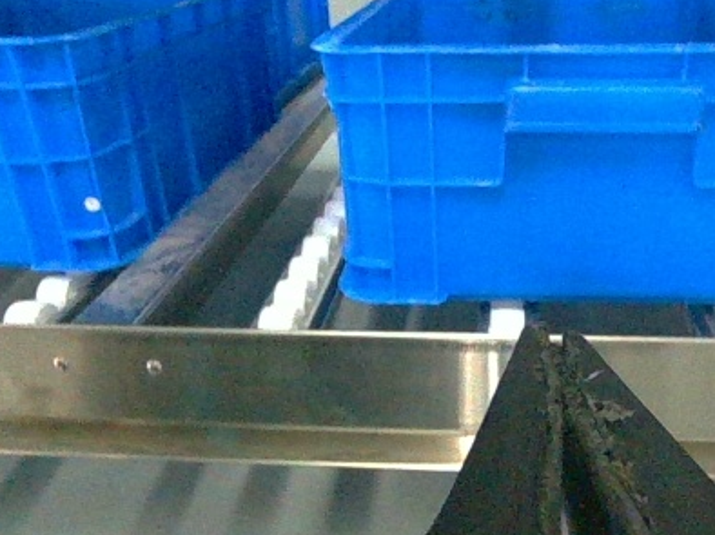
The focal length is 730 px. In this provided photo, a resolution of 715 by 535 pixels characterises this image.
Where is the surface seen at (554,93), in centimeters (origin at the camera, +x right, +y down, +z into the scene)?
(10.3, -9.1, 36.7)

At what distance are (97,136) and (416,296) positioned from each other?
23.8 cm

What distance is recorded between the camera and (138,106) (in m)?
0.549

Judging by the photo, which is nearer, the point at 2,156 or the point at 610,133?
the point at 610,133

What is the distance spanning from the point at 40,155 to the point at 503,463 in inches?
19.04

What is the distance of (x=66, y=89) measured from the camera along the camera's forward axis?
478 mm

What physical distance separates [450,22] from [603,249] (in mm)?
437

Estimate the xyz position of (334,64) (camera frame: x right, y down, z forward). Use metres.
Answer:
(-0.012, -0.110, 0.394)

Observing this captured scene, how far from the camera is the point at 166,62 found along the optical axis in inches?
23.07

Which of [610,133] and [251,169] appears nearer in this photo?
[610,133]

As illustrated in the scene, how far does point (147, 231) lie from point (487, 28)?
0.427 m

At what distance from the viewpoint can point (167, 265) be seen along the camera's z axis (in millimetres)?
513

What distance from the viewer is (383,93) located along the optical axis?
1.297 ft

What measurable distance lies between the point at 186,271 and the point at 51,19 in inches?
21.48

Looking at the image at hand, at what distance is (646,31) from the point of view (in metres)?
0.738

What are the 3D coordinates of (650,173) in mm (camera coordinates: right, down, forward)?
(165, -53, 391)

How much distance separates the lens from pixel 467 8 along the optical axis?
2.497ft

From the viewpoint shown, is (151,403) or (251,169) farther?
(251,169)

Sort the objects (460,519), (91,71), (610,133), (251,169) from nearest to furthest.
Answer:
(460,519)
(610,133)
(91,71)
(251,169)

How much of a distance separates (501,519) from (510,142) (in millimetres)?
351

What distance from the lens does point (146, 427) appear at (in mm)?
465

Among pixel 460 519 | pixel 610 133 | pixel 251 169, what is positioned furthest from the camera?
pixel 251 169

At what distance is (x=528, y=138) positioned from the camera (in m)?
0.393
